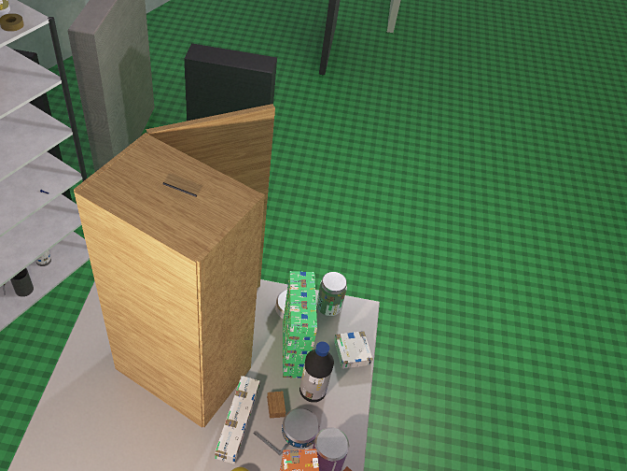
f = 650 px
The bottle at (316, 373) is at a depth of 1.46 m.
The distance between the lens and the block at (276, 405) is 1.53 m.
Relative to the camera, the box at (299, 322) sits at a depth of 1.44 m.
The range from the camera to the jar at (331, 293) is 1.66 m.
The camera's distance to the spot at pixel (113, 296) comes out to 1.30 m.
